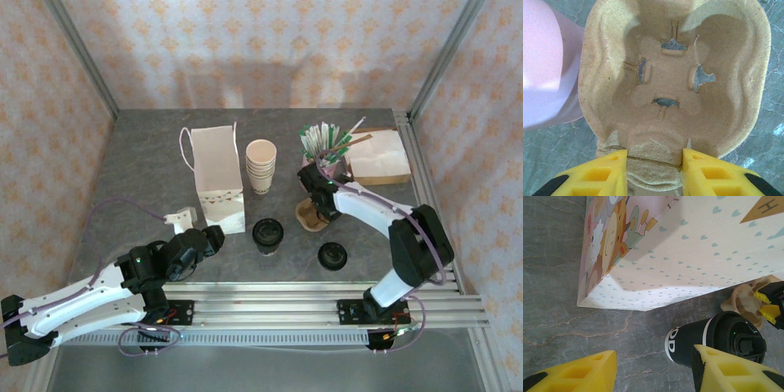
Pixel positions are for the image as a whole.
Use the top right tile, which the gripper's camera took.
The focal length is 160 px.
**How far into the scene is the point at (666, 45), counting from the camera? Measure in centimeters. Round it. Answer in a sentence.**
The range from the camera to the point at (666, 45) is 14 centimeters.

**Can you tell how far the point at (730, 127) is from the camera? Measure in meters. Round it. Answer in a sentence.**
The z-distance from the camera to the point at (730, 127) is 0.09 meters.

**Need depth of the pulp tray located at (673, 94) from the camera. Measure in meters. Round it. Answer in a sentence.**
Along the camera's viewing axis, the pulp tray located at (673, 94) is 0.13 meters out.

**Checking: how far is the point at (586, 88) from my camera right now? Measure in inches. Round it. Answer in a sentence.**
Looking through the camera, the point at (586, 88) is about 4 inches away.

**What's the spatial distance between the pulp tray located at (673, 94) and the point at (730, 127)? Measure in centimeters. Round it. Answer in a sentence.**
The real-world distance between the pulp tray located at (673, 94) and the point at (730, 127) is approximately 5 centimeters.

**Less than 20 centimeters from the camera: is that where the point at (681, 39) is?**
yep

